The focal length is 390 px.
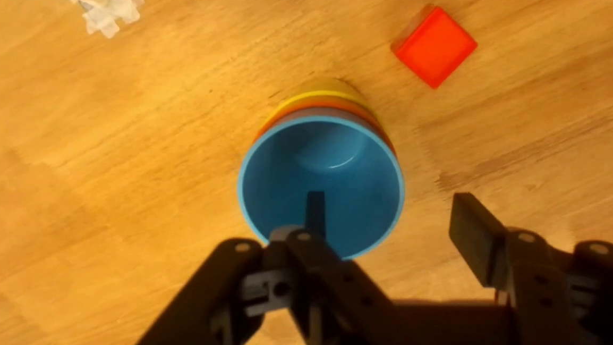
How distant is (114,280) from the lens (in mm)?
379

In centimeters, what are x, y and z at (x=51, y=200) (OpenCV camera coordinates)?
(-22.0, 2.4, 34.4)

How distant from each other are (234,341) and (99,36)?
0.843 ft

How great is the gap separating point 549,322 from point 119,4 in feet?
0.97

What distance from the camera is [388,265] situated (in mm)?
346

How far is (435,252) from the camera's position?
336 mm

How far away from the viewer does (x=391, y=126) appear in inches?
11.45

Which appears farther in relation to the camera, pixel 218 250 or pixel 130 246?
pixel 130 246

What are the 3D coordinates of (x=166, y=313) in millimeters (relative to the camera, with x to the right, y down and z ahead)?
(-32, 32, 90)

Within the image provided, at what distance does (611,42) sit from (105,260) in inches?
17.30

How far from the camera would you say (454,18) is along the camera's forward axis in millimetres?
255

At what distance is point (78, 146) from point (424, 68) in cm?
27.2

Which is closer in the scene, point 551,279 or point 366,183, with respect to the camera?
point 551,279

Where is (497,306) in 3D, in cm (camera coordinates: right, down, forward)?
(4.7, 3.3, 9.5)

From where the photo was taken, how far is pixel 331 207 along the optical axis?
238 mm

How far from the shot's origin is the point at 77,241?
36.1cm

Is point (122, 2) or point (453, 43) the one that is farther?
point (122, 2)

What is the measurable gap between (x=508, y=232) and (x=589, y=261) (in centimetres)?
2.3

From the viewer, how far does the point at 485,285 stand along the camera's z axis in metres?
0.14

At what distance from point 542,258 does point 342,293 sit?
6.2 centimetres

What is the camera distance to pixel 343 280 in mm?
94

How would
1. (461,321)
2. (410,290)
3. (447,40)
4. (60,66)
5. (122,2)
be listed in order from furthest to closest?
(410,290) > (60,66) > (122,2) > (447,40) > (461,321)

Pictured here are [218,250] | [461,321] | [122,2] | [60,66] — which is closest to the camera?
[461,321]
